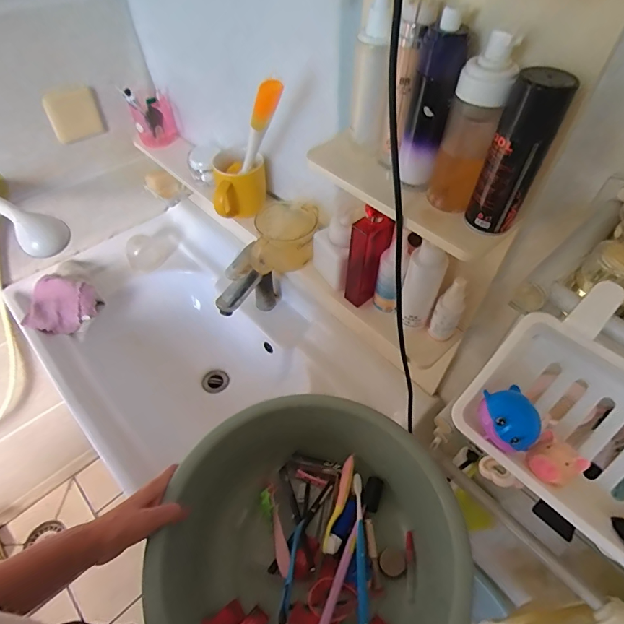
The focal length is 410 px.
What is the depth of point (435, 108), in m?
0.364
